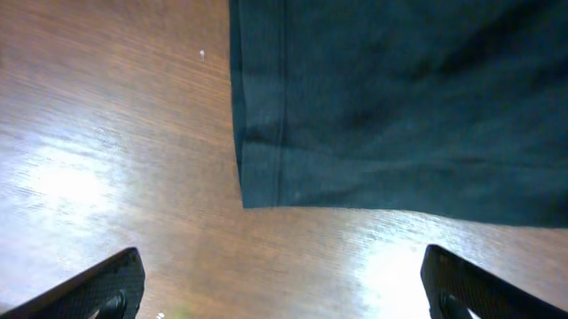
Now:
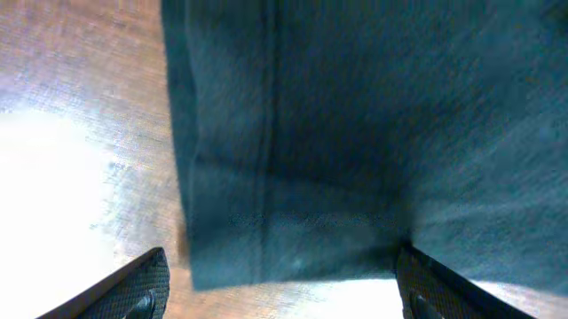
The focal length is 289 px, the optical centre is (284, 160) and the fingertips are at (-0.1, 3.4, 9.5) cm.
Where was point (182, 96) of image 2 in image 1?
[239, 106]
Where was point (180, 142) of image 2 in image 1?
[237, 131]
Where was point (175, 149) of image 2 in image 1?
[234, 135]
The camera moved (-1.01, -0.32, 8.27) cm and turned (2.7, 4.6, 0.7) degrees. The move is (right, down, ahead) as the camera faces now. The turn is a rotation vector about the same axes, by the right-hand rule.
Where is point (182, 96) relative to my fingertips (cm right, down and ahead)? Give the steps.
In image 1: (239, 106)
Lens distortion: small
With the camera's turn undone = (239, 106) rotated by (-2.7, -4.6, -0.7) degrees = (215, 120)
Shift in x = 215 - 182 = 33 px
Pixels from centre = 215 - 284 = -69 px
Depth = (focal length * move right - pixels from centre * move ahead) / shift = (289 * (-1.01) - (-69) * 8.27) / 33 = (-291.89 - (-570.63)) / 33 = 278.74 / 33 = 8.4 cm
Right of the camera = (x - centre x) * depth / focal length = (182 - 284) * 8.4 / 289 = -3.0 cm
Down from the camera = (y - centre y) * depth / focal length = (96 - 160) * 8.4 / 289 = -1.9 cm
Offset = (right, down, depth) - fingertips = (-3.0, -1.9, 8.4) - (-0.1, 3.4, 9.5) = (-2.9, -5.3, -1.1) cm
Between the fingers? no
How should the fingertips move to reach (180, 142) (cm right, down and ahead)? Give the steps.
In image 1: (237, 131)
Lens distortion: small
With the camera's turn undone = (237, 131) rotated by (-2.7, -4.6, -0.7) degrees = (213, 145)
Shift in x = 213 - 180 = 33 px
Pixels from centre = 213 - 284 = -71 px
Depth = (focal length * move right - pixels from centre * move ahead) / shift = (289 * (-1.01) - (-71) * 8.27) / 33 = (-291.89 - (-587.17)) / 33 = 295.28 / 33 = 8.9 cm
Right of the camera = (x - centre x) * depth / focal length = (180 - 284) * 8.9 / 289 = -3.2 cm
Down from the camera = (y - centre y) * depth / focal length = (142 - 160) * 8.9 / 289 = -0.6 cm
Offset = (right, down, depth) - fingertips = (-3.2, -0.6, 8.9) - (-0.1, 3.4, 9.5) = (-3.1, -4.0, -0.6) cm
Between the fingers? no
